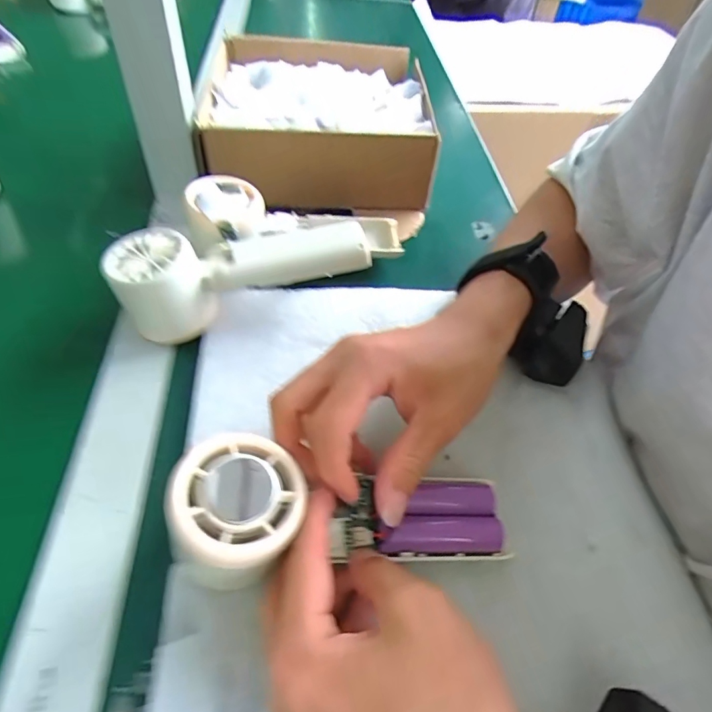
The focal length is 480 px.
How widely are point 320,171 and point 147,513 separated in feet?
0.983

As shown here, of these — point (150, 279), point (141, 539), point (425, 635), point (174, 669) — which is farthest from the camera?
point (150, 279)

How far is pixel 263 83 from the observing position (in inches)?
18.44

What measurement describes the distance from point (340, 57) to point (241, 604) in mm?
537

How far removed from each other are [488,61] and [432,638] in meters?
1.237

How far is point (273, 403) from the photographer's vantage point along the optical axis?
237 mm

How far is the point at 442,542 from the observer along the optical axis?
0.236 meters

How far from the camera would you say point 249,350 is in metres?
0.322

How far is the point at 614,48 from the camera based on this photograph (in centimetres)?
115.2

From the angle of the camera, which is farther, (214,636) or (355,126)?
(355,126)

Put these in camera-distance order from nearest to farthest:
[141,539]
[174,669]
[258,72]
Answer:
1. [174,669]
2. [141,539]
3. [258,72]

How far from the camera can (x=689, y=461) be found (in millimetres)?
224

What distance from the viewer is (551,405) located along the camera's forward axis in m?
0.306

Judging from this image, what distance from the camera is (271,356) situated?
32.2cm

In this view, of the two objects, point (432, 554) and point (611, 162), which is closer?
point (432, 554)

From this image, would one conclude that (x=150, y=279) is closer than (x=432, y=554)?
No

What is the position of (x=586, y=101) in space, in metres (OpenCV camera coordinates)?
(0.560, -0.616, 1.179)

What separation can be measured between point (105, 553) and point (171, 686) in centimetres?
7.7

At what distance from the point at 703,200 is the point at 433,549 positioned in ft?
0.752

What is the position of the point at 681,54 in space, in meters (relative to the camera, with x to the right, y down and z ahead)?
(0.161, -0.149, 0.241)

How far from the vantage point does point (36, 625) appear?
221 millimetres

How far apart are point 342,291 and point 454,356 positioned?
14.8 centimetres

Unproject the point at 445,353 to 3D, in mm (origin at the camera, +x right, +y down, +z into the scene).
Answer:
(44, -1, 237)
